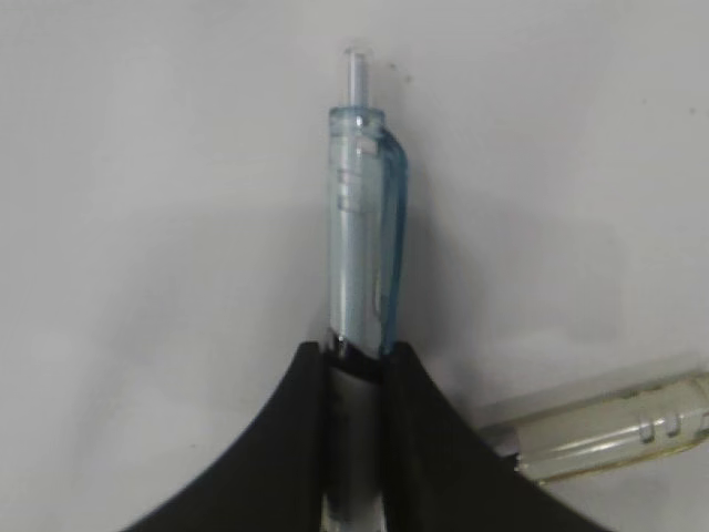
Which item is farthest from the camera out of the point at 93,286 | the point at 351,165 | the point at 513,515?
the point at 93,286

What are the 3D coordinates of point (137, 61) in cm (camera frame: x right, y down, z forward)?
(-4.4, -3.7, 11.1)

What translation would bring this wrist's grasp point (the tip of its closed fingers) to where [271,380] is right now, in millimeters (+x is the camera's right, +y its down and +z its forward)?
(-18, 6, 4)

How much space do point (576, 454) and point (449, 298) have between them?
0.042 metres

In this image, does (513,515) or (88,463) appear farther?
(88,463)

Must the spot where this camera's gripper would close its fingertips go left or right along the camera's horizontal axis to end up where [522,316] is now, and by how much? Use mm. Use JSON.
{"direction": "right", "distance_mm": 37}

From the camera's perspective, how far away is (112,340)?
12.5 centimetres

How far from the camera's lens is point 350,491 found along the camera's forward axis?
0.335ft

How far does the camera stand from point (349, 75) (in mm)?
105

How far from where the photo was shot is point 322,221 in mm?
115

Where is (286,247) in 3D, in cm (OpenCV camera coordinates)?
(-1.5, 0.1, 11.7)

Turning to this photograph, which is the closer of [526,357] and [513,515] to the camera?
[513,515]

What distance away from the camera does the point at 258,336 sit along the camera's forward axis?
0.402 feet

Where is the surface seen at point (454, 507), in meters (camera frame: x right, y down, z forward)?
(0.011, 0.030, 0.063)

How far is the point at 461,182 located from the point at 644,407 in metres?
0.061

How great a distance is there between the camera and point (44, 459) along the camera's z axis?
0.134 m

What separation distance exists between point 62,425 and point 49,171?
0.061 metres

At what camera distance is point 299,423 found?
0.277 ft

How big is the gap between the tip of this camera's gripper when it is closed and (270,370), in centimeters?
1.9

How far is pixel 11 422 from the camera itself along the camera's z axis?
13.3cm

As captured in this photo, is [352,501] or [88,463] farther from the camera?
[88,463]

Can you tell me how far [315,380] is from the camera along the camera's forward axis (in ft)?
0.322

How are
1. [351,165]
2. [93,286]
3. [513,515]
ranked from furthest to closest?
1. [93,286]
2. [351,165]
3. [513,515]

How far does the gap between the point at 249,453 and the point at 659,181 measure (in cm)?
9.2

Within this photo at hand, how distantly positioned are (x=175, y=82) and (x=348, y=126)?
0.039 metres

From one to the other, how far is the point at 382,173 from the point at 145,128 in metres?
0.052

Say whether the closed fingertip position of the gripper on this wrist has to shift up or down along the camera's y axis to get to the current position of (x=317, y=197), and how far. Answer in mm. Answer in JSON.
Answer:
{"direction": "up", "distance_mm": 35}
